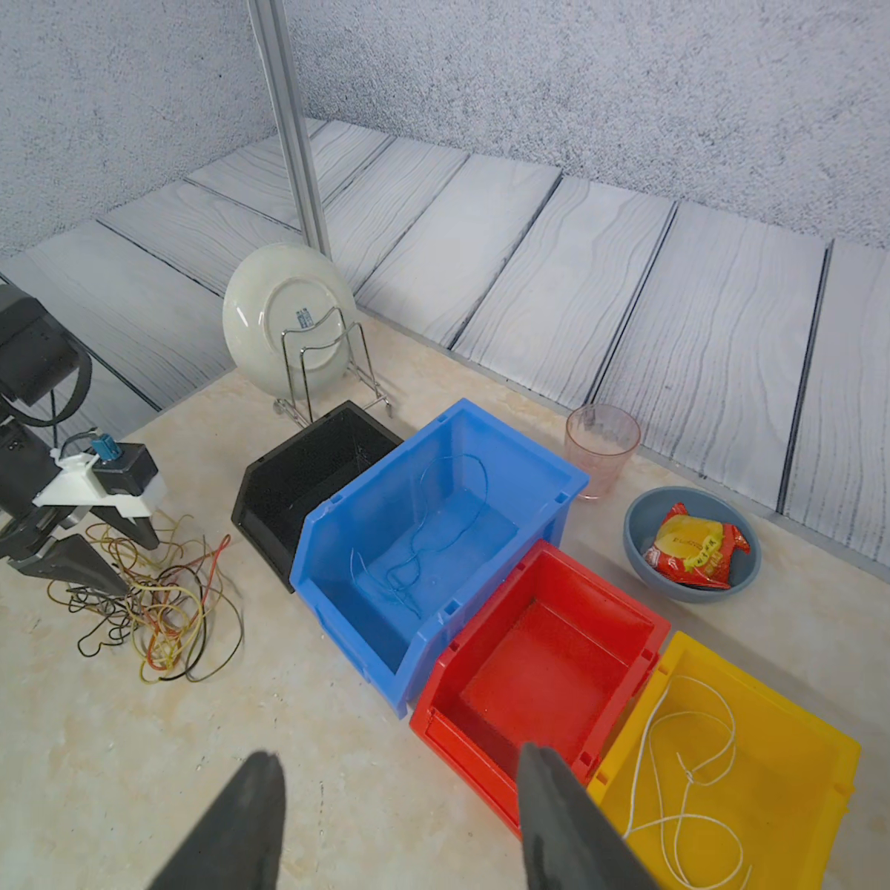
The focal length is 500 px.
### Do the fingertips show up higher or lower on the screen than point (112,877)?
The fingertips are higher in the frame.

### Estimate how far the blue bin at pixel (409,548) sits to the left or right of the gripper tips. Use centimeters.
For the blue bin: 0.4 centimeters to the right.

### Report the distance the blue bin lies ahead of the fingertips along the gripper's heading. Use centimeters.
Around 37.5 centimeters to go.

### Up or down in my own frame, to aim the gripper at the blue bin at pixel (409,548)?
Move the gripper down.

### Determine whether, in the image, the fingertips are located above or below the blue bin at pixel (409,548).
The fingertips appear below the blue bin at pixel (409,548) in the image.

